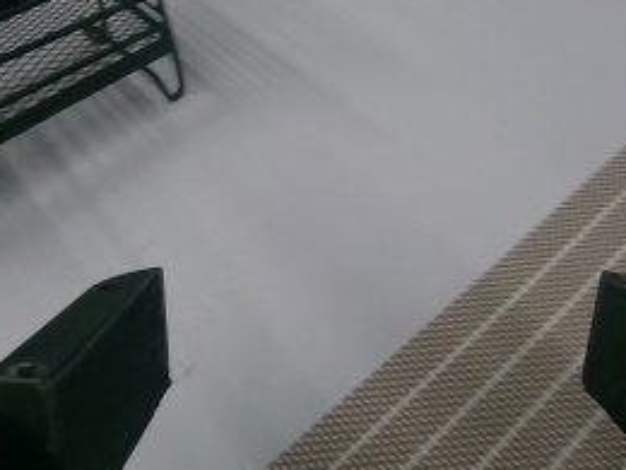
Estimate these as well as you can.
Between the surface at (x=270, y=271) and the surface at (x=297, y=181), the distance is 3.9cm.
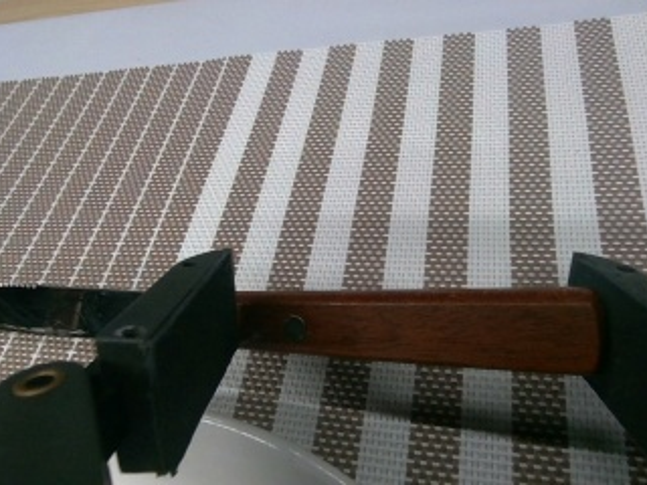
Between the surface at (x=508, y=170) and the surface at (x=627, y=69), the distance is 5.5cm.
